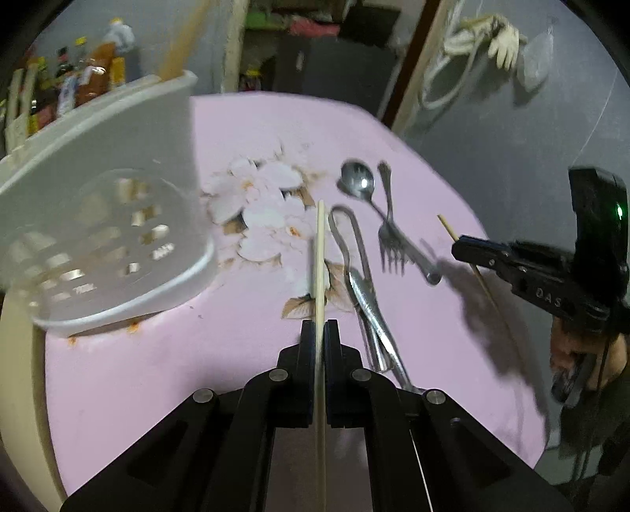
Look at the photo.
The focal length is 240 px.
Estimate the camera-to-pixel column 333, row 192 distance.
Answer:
about 0.243 m
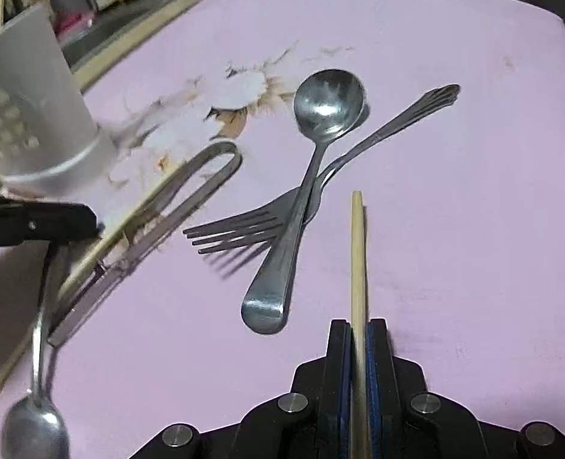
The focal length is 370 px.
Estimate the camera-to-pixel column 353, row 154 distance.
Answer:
about 0.189 m
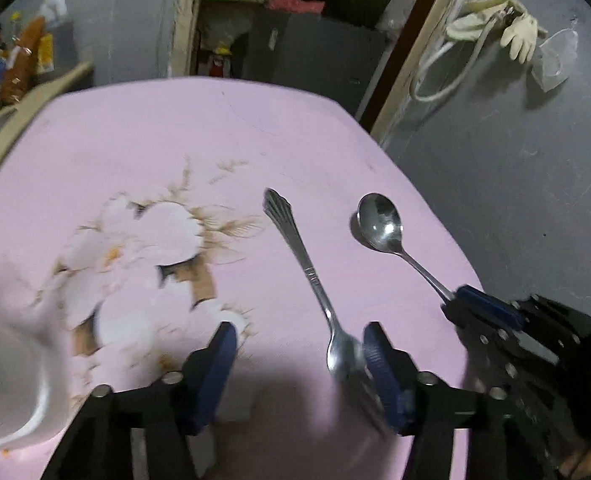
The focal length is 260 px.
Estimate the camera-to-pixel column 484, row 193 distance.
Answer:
about 0.632 m
